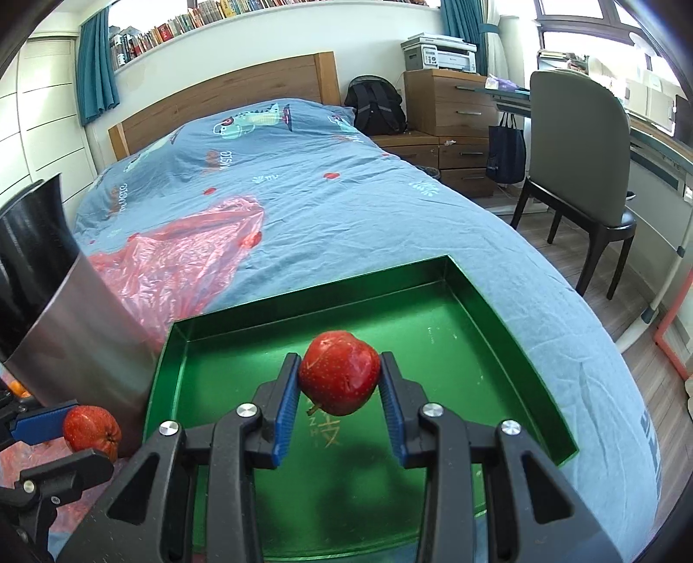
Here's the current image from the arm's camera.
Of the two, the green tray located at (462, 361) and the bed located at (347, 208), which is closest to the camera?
the green tray
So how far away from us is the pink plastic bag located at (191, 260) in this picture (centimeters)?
36.3 cm
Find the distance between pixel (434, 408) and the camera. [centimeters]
7.7 cm
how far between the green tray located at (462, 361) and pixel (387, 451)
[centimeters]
9.4 cm
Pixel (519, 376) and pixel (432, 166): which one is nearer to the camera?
pixel (519, 376)
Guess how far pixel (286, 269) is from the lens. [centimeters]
32.0 cm
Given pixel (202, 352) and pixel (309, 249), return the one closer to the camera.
pixel (202, 352)
